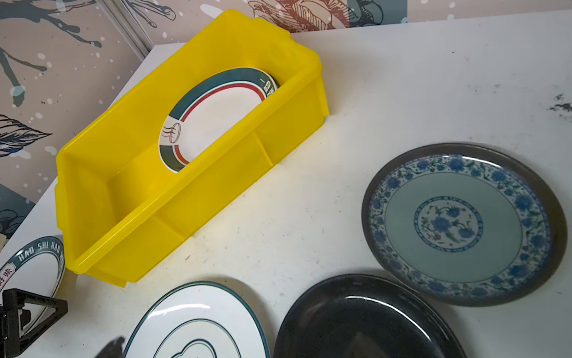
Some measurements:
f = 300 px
1. What depth would a depth sensor at the camera report for the spot at pixel column 538, row 97, in inches? Return JSON.
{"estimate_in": 14.2}
2. Give me the range from the camera to the spot at pixel column 139, row 66. Give it in inches. Return JSON.
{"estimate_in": 28.0}
3. Find the distance between the spot at pixel column 549, row 265 and the camera. Give it in inches. Return JSON.
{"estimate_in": 10.5}
4. What is the depth value of the spot at pixel column 228, row 264, in inches? Return JSON.
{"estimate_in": 14.2}
5. What is the depth value of the spot at pixel column 218, row 340, in inches? Return JSON.
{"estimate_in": 12.4}
6. What's the z-distance of the spot at pixel column 139, row 178 from the camera, in inches? Return JSON.
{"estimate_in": 19.2}
